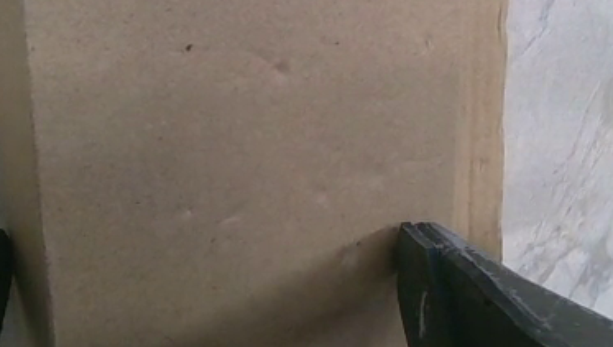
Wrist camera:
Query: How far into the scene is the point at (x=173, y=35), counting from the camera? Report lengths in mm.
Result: about 117 mm
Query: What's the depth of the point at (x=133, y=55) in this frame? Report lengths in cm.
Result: about 11.4 cm
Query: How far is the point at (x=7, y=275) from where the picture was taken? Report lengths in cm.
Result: about 13.9 cm
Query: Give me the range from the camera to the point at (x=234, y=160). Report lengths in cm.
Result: about 12.9 cm
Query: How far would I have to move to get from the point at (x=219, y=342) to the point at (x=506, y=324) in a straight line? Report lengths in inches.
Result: about 2.4 in
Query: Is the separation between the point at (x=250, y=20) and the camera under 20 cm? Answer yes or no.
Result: yes
